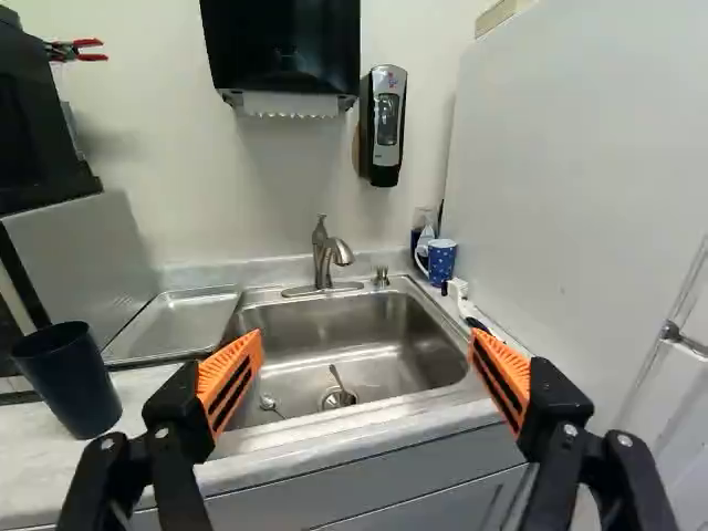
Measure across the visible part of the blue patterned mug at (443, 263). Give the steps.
Actual size ≈ 12.1 cm
Opposite edges: (428, 245), (452, 274)
Apparent size = sqrt((452 - 428)^2 + (274 - 245)^2) = 38 px
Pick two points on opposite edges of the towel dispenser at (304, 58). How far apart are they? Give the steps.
Actual size ≈ 28.9 cm
Opposite edges: (209, 58), (358, 58)
Apparent size = 358 - 209 = 149 px
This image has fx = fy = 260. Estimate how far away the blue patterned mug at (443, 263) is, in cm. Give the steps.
Distance = focal length * actual size / apparent size = 260 * 12.1 / 38 = 82.8 cm
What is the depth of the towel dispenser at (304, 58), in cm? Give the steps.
Distance = focal length * actual size / apparent size = 260 * 28.9 / 149 = 50.4 cm
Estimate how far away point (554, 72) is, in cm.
46.1
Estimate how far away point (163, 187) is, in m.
0.729
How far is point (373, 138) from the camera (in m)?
0.725
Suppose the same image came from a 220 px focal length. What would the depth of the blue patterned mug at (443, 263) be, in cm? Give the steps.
Distance = focal length * actual size / apparent size = 220 * 12.1 / 38 = 70.1 cm
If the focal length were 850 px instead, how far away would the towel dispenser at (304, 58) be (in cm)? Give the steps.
Distance = focal length * actual size / apparent size = 850 * 28.9 / 149 = 164.9 cm
